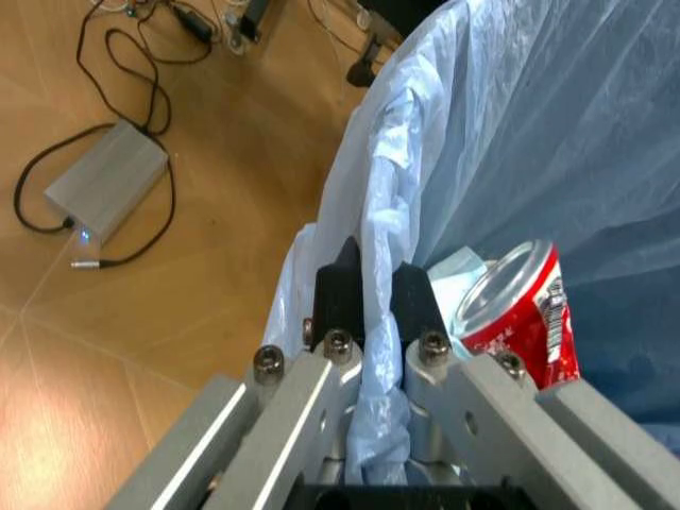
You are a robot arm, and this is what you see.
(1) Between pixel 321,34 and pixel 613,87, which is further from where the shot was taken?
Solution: pixel 321,34
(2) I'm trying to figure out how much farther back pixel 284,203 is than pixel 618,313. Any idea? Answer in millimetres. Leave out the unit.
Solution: 922
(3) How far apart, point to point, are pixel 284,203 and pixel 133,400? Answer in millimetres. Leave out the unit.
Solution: 591
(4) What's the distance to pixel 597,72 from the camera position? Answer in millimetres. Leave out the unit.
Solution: 158
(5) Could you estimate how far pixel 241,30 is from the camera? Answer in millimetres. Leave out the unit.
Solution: 1207
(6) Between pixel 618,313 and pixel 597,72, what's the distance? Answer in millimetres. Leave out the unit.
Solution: 101
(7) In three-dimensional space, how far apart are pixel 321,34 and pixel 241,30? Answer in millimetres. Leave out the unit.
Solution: 542
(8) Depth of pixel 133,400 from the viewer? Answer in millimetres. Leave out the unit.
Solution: 713
